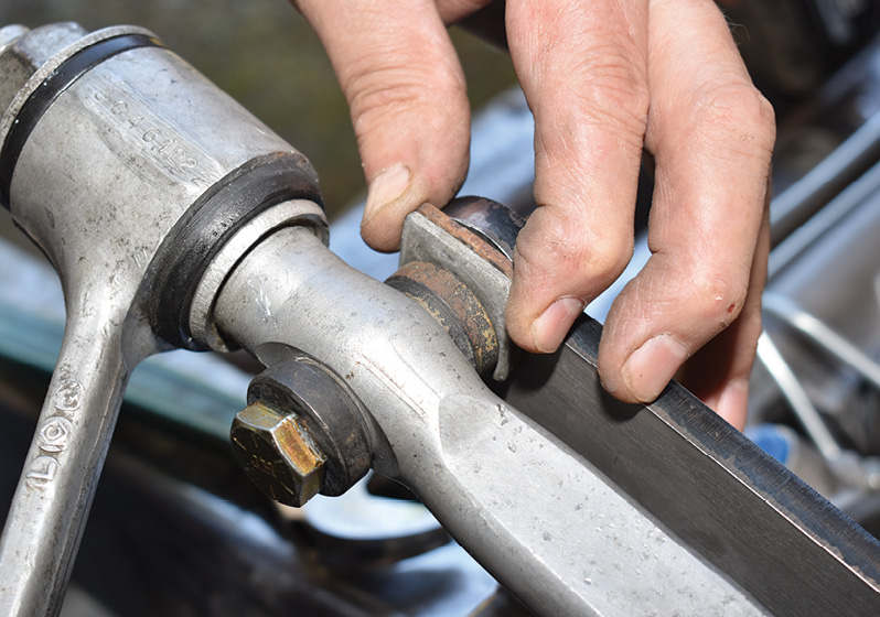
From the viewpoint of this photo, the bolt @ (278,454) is 22cm away.
